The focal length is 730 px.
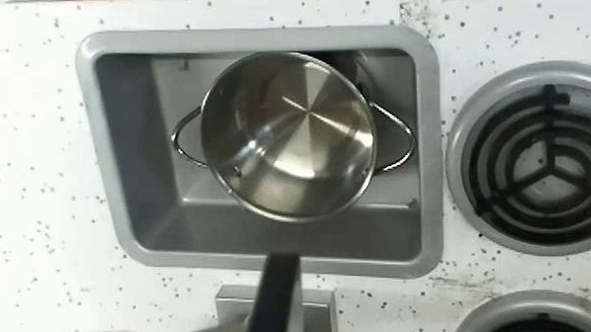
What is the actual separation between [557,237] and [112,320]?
1.233 feet

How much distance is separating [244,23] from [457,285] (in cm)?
24.0

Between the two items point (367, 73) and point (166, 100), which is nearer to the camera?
point (367, 73)

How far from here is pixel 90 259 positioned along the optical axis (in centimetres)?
60.8

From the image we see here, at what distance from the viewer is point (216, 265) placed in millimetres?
572

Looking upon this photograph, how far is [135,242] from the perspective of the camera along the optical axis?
0.582 meters

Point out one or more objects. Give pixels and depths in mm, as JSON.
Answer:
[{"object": "silver pot", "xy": [288, 136], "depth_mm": 527}, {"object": "sink", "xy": [207, 237], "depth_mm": 580}]

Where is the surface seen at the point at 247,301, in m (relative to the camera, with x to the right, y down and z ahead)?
(-0.036, 0.105, 0.560)

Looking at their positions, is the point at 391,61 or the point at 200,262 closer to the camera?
the point at 391,61

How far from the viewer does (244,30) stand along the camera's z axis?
0.487 m

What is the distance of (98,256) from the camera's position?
60.5cm

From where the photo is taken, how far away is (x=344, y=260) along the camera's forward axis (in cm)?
53.8

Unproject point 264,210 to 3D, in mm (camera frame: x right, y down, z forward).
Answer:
(-22, 34, 542)

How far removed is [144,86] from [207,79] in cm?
5.3

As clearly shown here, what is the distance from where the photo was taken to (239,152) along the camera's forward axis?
1.789 ft

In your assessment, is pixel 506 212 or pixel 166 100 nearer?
pixel 506 212

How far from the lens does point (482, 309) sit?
52.1cm

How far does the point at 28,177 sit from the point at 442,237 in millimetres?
323
